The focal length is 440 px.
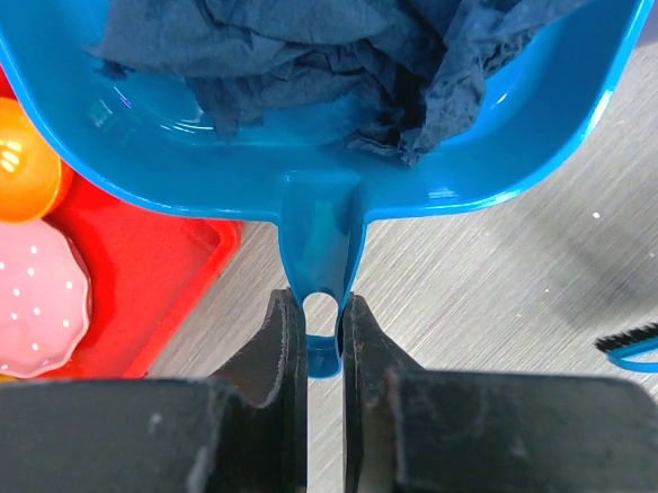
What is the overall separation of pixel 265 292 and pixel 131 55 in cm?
36.5

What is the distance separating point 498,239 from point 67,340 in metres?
0.46

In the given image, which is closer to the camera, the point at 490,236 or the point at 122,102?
the point at 122,102

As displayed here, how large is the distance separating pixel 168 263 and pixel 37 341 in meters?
0.18

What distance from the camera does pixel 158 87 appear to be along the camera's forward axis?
0.353 ft

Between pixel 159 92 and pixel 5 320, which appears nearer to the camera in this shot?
pixel 159 92

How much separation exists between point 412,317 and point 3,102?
0.42 metres

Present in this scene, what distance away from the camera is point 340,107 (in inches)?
4.51

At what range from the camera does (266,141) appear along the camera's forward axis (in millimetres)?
113

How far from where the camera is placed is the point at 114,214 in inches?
17.92

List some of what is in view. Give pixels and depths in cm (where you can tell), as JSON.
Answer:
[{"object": "blue dustpan", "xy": [514, 120]}, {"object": "pink dotted plate", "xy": [24, 295], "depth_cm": 47.5}, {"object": "orange bowl", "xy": [12, 171], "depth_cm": 42.0}]

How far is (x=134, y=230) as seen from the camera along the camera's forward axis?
45.6 centimetres

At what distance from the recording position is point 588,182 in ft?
1.27

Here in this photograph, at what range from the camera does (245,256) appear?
1.470 ft

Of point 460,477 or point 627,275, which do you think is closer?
point 460,477

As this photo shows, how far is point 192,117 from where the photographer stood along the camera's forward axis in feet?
0.36

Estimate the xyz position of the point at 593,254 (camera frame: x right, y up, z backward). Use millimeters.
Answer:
(243, -8, -400)

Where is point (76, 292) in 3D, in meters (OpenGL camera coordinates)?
(-0.266, -0.048, -0.466)
